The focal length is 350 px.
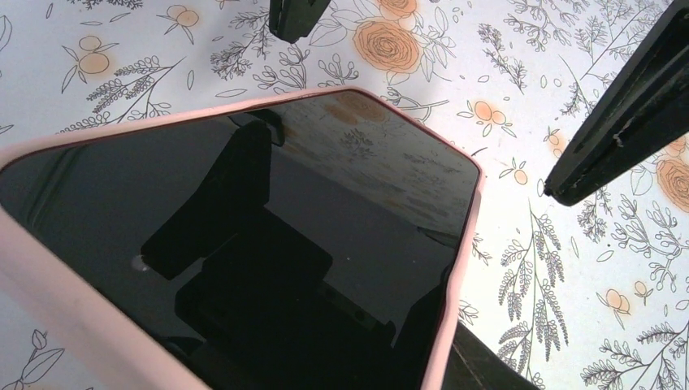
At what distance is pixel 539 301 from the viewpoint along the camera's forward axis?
0.160 metres

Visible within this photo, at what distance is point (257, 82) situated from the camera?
0.166 meters

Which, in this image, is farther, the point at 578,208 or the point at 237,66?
the point at 578,208

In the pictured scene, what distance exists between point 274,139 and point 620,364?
0.183 metres

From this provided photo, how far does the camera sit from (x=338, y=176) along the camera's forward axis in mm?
96

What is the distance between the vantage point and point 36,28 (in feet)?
0.488

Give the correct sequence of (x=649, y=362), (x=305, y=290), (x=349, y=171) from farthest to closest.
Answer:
(x=649, y=362), (x=349, y=171), (x=305, y=290)

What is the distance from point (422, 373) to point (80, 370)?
111 millimetres

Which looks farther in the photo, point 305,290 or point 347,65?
point 347,65

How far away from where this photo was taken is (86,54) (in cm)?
15.0

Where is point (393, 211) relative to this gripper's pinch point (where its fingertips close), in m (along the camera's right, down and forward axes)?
(0.011, -0.030, 0.002)

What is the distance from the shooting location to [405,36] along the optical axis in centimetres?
20.5

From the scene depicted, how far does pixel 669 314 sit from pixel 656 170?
0.091 meters

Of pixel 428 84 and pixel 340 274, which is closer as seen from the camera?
pixel 340 274

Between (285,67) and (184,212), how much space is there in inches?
5.10

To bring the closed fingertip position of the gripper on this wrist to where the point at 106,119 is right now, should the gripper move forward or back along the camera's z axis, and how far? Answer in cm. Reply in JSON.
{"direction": "forward", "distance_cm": 4.6}

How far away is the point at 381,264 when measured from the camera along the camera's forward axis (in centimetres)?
7.8

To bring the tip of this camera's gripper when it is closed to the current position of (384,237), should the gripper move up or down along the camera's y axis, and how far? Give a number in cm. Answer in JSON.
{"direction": "up", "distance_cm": 2.4}

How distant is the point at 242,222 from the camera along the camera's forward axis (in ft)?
0.221

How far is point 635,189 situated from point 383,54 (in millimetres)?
168

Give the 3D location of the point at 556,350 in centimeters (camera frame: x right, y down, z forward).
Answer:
(9.3, 6.9, 15.3)

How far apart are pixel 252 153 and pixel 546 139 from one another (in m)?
0.183

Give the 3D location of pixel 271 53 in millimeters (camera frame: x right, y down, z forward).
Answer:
(-37, -70, 175)

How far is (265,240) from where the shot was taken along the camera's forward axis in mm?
67

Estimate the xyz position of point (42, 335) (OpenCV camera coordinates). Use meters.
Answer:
(-0.096, 0.045, 0.111)

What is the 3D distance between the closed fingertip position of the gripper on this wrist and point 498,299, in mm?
90

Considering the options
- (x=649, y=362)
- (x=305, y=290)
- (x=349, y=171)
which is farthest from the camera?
(x=649, y=362)
